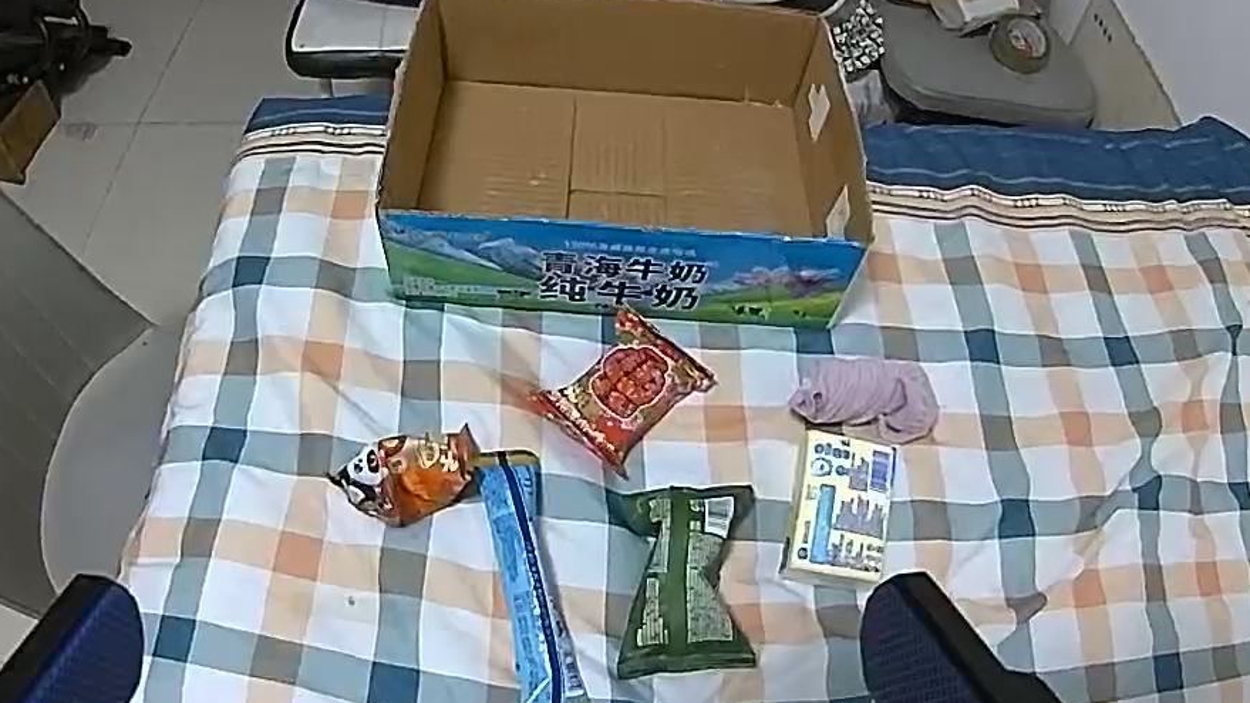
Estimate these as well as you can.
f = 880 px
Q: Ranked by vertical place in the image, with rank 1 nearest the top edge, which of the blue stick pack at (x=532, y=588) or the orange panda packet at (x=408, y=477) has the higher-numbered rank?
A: The blue stick pack.
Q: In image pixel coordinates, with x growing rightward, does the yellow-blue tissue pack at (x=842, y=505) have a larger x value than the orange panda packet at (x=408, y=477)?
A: Yes.
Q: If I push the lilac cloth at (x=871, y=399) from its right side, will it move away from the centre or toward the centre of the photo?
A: Toward the centre.
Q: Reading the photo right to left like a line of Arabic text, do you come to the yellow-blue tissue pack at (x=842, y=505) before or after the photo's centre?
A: Before.
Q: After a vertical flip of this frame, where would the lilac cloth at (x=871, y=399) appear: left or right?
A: Right.
